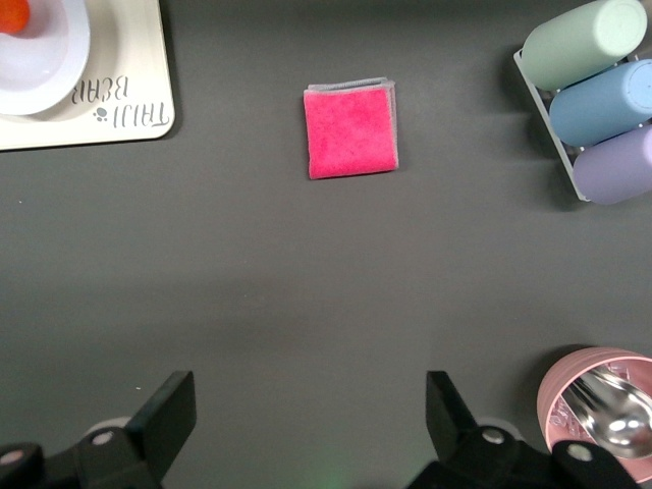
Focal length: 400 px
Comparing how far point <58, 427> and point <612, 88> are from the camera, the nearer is point <612, 88>.
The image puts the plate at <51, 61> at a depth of 53 cm.
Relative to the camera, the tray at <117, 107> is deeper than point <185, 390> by 40 cm.
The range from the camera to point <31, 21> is 52 cm.
